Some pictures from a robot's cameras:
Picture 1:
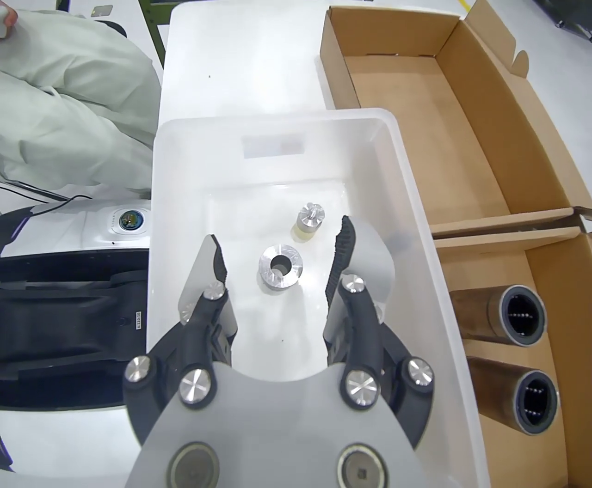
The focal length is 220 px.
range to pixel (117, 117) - 467 mm
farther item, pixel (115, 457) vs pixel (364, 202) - Pixel (115, 457)
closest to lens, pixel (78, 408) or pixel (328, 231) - Pixel (328, 231)
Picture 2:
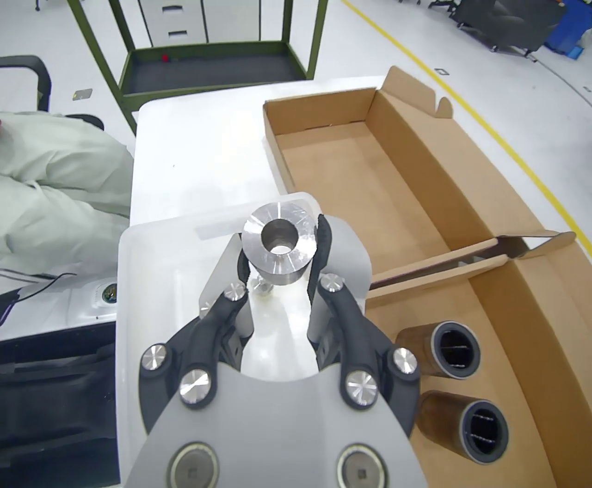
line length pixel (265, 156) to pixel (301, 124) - 97 mm
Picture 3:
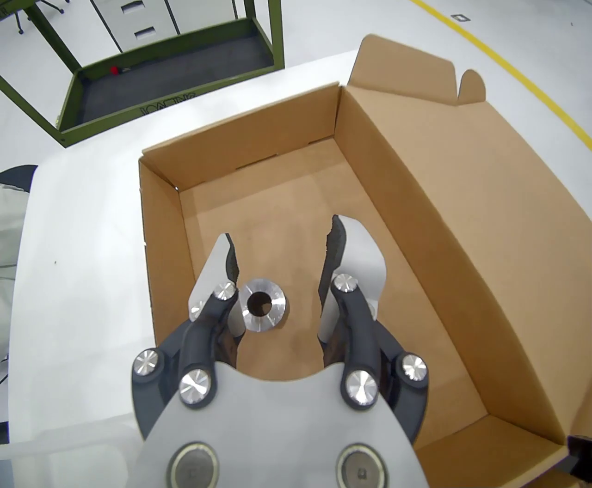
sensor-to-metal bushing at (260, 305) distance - 167 mm
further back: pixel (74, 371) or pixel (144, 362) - Pixel (74, 371)
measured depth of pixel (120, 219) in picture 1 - 478 mm
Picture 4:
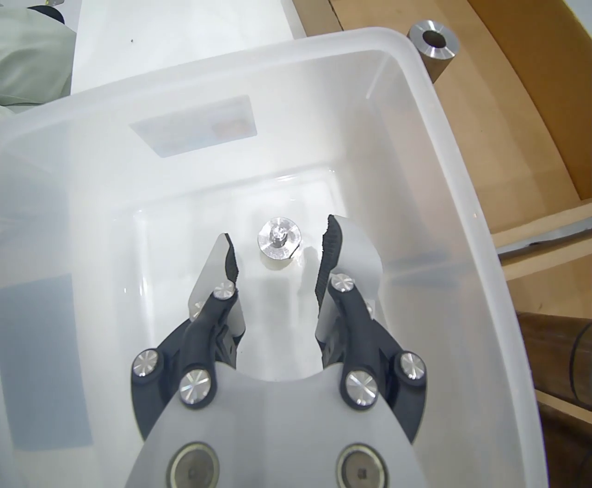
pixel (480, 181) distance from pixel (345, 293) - 182 mm
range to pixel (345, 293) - 83 mm
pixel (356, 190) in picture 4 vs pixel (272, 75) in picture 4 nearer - Pixel (272, 75) in picture 4
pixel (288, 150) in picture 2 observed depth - 397 mm
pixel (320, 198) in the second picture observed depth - 352 mm
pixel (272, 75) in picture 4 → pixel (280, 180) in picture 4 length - 91 mm
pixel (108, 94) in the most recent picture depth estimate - 87 mm
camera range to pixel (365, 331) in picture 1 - 71 mm
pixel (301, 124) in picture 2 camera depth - 412 mm
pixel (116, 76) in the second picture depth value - 1489 mm
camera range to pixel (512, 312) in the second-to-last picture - 125 mm
